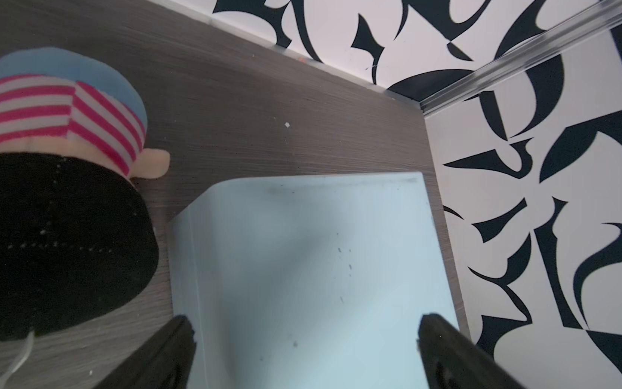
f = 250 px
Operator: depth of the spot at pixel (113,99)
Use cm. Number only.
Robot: 16.9
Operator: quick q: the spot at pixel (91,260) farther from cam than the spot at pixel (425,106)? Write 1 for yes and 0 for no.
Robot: 0
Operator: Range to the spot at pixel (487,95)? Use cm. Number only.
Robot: 57.4
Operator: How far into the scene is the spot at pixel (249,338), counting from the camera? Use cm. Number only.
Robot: 9.9
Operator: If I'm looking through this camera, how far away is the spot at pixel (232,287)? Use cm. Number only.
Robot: 10.1
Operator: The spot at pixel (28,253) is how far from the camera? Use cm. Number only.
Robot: 10.9
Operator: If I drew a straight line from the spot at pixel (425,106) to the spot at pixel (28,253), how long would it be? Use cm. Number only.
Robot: 73.6
